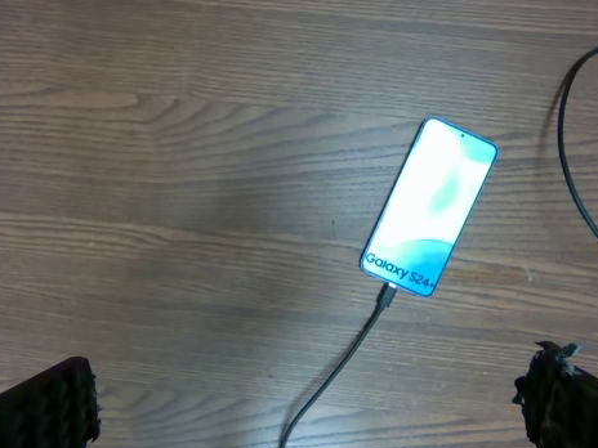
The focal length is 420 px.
Range to the phone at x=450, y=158? I need it in cm. Round it. Return JSON.
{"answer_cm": 39}

sideways offset the phone vs gripper
I need it in cm. Round it. Return JSON. Count left as positive.
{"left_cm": -14}

